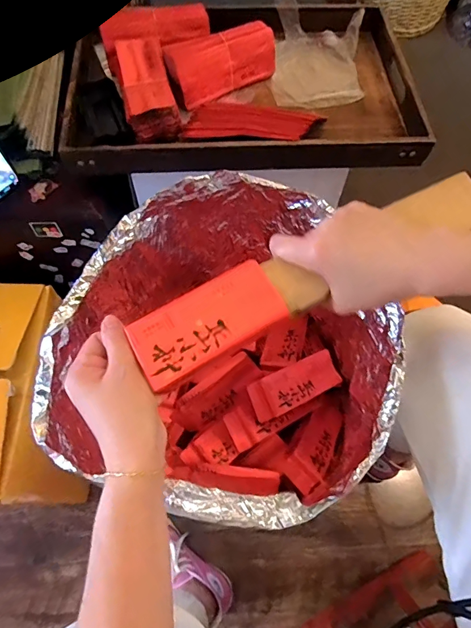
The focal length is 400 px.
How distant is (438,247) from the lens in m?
0.29

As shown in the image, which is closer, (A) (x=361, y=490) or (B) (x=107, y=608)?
(B) (x=107, y=608)

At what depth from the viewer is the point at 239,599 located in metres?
0.71

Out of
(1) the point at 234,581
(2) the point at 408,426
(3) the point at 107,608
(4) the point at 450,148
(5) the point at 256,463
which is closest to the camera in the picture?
(3) the point at 107,608

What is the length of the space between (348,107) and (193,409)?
1.568 ft

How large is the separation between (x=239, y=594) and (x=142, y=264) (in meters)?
0.61

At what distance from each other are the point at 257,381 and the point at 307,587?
1.439ft

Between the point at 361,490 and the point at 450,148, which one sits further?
the point at 450,148

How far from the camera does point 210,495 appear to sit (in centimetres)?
34.3

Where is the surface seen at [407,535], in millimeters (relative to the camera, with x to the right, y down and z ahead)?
(323, 416, 756)

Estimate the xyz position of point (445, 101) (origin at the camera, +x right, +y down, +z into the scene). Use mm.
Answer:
(770, -776, 1477)

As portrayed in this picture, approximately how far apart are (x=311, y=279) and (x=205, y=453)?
0.34m

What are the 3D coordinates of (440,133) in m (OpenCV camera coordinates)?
(0.773, -0.681, 1.520)

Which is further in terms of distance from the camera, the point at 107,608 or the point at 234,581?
the point at 234,581

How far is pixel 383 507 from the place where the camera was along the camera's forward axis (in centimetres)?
78.0

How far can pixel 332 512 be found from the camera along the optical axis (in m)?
0.76

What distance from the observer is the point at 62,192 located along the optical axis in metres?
0.53

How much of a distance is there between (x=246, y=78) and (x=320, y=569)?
2.686 ft

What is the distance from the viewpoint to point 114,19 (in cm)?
57.3

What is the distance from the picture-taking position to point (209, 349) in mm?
304

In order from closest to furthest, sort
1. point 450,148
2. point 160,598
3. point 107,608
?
point 107,608 → point 160,598 → point 450,148

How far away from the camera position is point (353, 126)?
551mm

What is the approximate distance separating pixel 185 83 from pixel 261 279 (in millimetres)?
353
